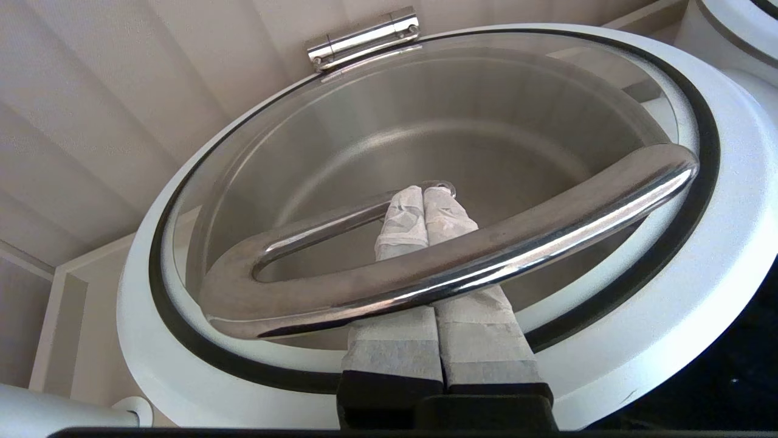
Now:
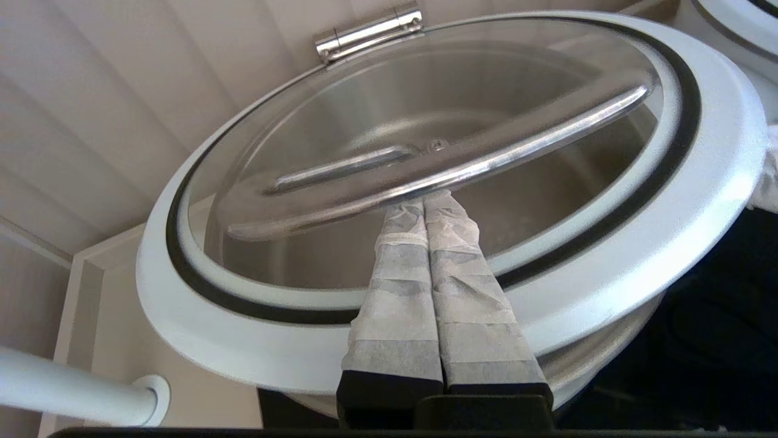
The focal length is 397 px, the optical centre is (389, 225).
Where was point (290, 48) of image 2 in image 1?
[280, 52]
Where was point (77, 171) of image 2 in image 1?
[59, 181]
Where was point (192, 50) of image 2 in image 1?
[179, 56]
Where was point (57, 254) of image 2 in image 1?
[39, 267]
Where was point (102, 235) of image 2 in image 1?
[86, 246]
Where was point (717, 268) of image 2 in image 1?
hidden
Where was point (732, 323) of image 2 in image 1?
[744, 349]
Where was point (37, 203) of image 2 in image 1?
[16, 214]
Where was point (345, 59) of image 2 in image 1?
[339, 70]
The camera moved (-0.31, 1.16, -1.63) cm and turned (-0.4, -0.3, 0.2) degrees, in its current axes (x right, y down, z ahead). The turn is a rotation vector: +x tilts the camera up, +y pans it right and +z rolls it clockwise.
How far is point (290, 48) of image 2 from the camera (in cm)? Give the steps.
Match in image 1: (280, 52)
Lens distortion: small
Corrected for the turn = (280, 52) rotated by (0.4, 0.3, -0.2) degrees = (281, 49)
Shift in x = 281 - 290 = -9 px, too small to triangulate
Estimated depth ≈ 41.4 cm
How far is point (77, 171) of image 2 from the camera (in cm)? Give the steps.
Match in image 1: (59, 181)
Lens distortion: small
Corrected for the turn = (59, 181) rotated by (0.4, 0.3, -0.2) degrees = (62, 180)
Shift in x = 62 - 77 = -15 px
Pixels from centre = 62 - 389 = -327 px
Depth = (focal length · move right - pixels from centre · move ahead) / shift = (397 · (-0.31) - (-327) · (-1.63)) / (-15) = (-123.07 - 533.01) / (-15) = -656.08 / (-15) = 43.7 cm
